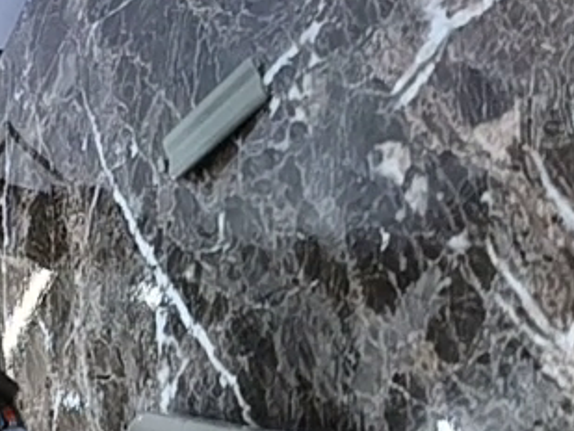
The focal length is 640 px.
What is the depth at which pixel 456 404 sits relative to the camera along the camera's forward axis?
0.150 m

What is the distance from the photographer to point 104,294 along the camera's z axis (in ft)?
1.009

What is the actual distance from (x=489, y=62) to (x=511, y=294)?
0.062 m

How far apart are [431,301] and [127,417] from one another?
169 millimetres

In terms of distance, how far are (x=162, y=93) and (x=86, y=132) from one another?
0.306 feet

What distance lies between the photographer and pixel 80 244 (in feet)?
1.127

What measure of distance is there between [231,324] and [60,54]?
309 mm

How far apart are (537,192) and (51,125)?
36.6 centimetres

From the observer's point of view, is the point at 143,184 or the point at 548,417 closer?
the point at 548,417

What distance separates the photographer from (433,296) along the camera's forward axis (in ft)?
0.532

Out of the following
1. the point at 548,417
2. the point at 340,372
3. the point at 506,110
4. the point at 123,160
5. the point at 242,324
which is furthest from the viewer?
the point at 123,160

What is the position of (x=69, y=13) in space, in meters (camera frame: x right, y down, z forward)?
(-0.166, -0.152, 0.450)

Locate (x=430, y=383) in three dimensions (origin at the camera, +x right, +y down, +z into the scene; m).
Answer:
(0.037, 0.043, 0.157)

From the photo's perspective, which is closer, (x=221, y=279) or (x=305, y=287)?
(x=305, y=287)

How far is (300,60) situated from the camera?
223mm

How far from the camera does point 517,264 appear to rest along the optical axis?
5.71 inches

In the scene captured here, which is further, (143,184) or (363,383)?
(143,184)

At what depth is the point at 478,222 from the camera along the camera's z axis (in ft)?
0.512

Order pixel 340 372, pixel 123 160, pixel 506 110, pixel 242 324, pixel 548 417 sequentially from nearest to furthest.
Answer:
pixel 548 417 → pixel 506 110 → pixel 340 372 → pixel 242 324 → pixel 123 160

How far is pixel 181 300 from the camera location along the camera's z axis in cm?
25.3

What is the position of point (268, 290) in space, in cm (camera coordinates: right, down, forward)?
(-0.6, 2.5, 21.3)

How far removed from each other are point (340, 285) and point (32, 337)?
10.56 inches

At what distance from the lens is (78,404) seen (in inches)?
12.32
